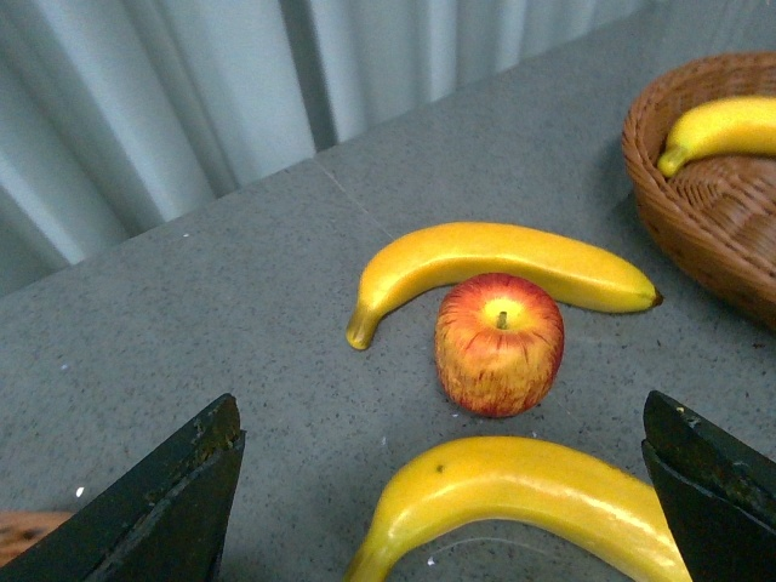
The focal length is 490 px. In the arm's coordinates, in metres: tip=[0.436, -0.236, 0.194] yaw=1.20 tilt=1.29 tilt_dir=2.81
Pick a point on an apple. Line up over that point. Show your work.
Apple: at (500, 344)
Going straight down, the gripper lands: below the image
Error right in the image: about 0.035 m
Error up in the image: about 0.088 m
Image right, in the arm's axes = (cos(yaw), sin(yaw)) = (cos(1.20), sin(1.20)) = (0.362, 0.932)
Image up, in the arm's axes = (-sin(yaw), cos(yaw)) = (-0.932, 0.362)
Move = error right * image right + error up * image up = 0.035 * (0.362, 0.932) + 0.088 * (-0.932, 0.362) = (-0.069, 0.064) m
Target = tip + move = (0.436, -0.236) + (-0.069, 0.064) = (0.367, -0.172) m
Length of the move = sqrt((-0.069)^2 + 0.064^2) = 0.094 m
Already lined up (within 0.02 m)? 0.094 >= 0.02, so no
